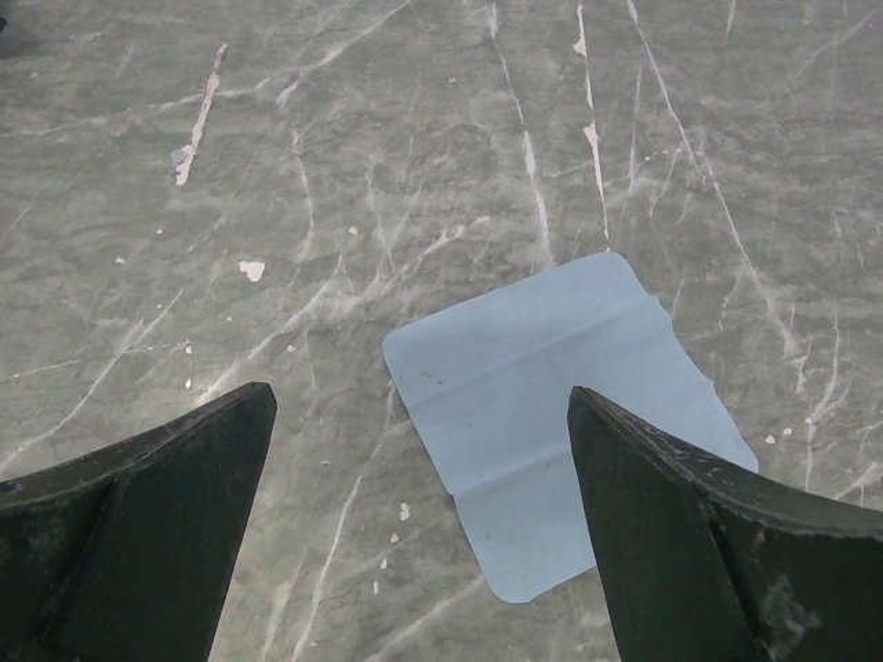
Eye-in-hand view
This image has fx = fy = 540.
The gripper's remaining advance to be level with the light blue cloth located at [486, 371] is 0.068 metres.
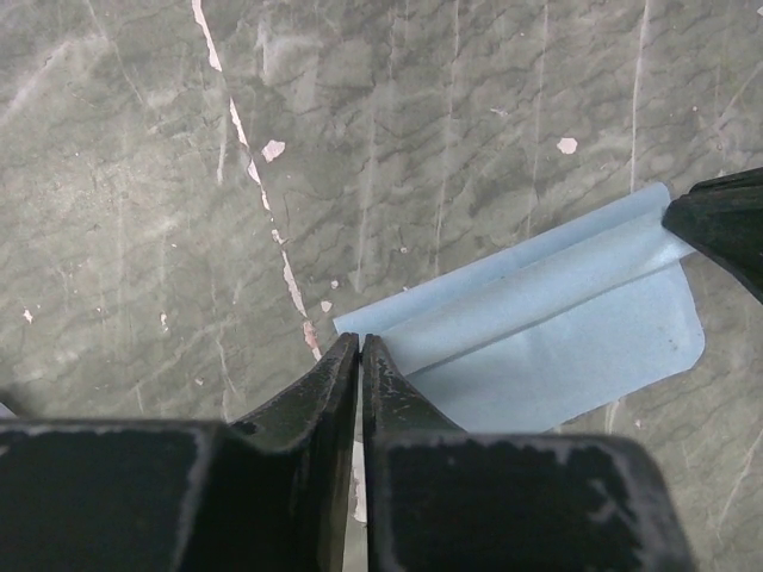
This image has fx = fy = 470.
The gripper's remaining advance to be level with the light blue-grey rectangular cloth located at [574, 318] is 0.027 metres.
